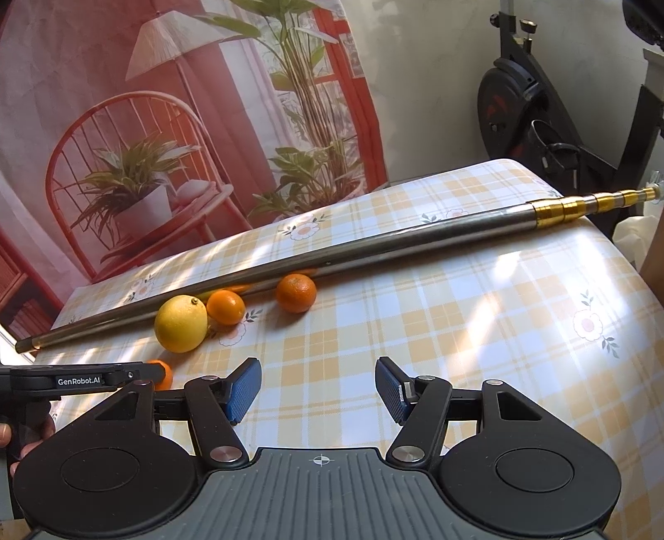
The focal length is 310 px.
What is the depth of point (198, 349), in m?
0.300
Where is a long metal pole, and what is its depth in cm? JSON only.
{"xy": [547, 212], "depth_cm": 24.5}
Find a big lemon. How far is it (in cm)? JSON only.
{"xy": [181, 321], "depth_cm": 27.0}
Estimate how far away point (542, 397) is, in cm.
16.1
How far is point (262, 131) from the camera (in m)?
0.692
